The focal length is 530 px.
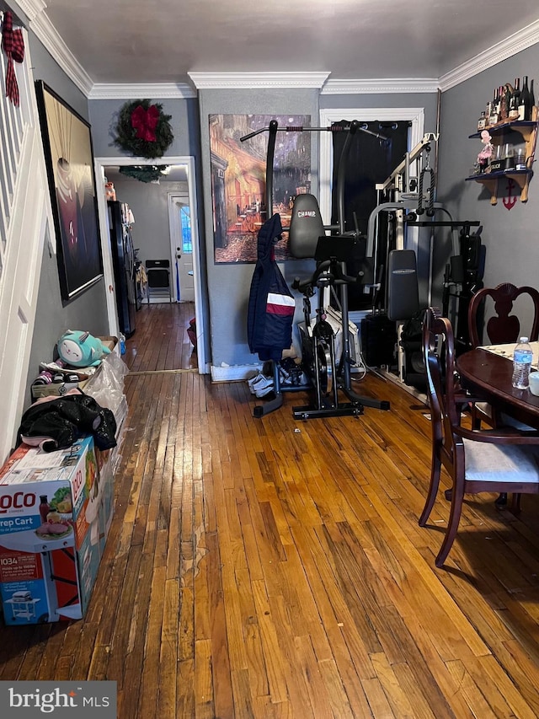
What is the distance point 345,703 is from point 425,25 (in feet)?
12.1

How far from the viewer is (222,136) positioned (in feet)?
14.8

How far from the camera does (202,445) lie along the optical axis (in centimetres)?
354

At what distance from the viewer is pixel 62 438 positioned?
2.21 meters

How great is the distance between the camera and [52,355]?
3.01 m

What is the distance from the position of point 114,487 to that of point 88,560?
94cm

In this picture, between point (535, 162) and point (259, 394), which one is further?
point (259, 394)

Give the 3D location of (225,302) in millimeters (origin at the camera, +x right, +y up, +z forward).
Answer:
(-406, 525, 4816)

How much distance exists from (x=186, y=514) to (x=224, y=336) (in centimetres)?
242

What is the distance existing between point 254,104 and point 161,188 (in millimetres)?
5824

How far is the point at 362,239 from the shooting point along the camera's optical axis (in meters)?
5.10

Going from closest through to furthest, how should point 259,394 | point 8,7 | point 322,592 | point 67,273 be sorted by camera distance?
point 322,592, point 8,7, point 67,273, point 259,394

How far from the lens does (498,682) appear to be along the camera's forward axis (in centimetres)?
166

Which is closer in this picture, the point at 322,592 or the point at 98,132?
the point at 322,592

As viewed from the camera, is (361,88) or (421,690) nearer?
(421,690)

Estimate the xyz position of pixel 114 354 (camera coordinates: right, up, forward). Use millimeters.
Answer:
(-1111, 36, 3756)

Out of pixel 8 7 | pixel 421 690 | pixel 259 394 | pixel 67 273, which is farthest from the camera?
pixel 259 394

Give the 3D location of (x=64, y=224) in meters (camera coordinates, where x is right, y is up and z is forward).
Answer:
(-1.32, 0.87, 3.38)

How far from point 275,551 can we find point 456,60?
393 cm

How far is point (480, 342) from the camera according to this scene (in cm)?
437

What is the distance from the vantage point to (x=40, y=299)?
2.78 metres

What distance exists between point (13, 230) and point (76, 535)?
1425 mm

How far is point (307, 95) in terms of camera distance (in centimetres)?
450
